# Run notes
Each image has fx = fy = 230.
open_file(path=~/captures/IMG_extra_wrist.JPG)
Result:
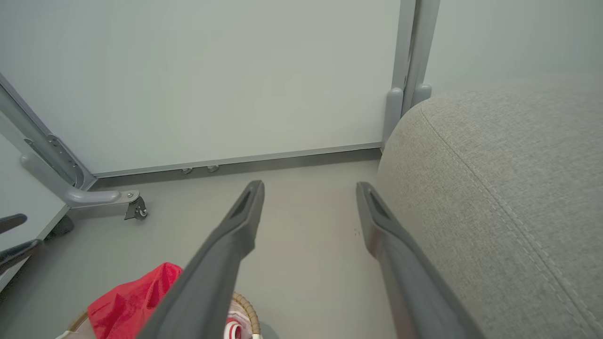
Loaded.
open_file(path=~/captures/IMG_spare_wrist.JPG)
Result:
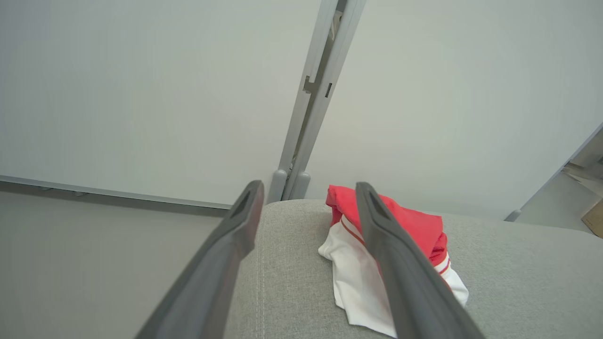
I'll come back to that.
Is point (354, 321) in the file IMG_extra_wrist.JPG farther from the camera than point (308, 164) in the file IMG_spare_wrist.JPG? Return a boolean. false
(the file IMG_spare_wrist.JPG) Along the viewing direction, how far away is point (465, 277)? about 31.7 centimetres
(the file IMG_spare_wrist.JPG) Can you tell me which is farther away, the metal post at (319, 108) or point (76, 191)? point (76, 191)
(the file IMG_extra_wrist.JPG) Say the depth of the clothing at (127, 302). about 33.6 centimetres
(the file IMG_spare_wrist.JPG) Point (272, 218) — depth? about 36.5 centimetres
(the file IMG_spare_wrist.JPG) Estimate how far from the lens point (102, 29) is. about 42.1 centimetres
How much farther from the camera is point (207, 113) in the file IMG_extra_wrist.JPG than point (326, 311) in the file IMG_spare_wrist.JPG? 35.9 centimetres
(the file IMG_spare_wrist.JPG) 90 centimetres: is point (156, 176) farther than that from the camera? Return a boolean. false
